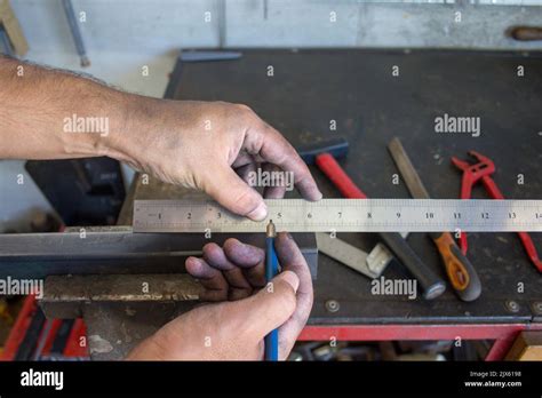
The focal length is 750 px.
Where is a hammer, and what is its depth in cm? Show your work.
Position in the image: (353, 192)
Edges: (315, 143), (439, 294)
Apparent size = sqrt((439 - 315)**2 + (294 - 143)**2) = 195 px
Physical size ~ 21.5 cm
Depth = focal length * physical size / apparent size = 750 * 21.5 / 195 = 82.7 cm
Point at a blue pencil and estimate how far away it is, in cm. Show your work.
Position in the image: (270, 276)
Edges: (270, 220), (272, 359)
Apparent size = sqrt((272 - 270)**2 + (359 - 220)**2) = 139 px
Physical size ~ 11.8 cm
Depth = focal length * physical size / apparent size = 750 * 11.8 / 139 = 63.7 cm
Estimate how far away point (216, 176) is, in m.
0.672
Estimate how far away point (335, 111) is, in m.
0.944
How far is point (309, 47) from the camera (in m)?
1.041
